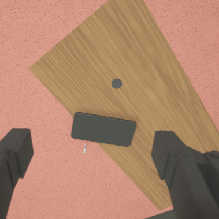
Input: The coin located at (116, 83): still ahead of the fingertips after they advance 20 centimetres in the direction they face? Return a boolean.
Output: true
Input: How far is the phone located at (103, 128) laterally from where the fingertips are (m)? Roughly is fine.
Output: Around 0.02 metres right.
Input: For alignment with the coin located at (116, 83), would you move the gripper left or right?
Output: Easy: right.
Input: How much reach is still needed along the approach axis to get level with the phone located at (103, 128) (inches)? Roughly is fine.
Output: I'd say 11 inches.
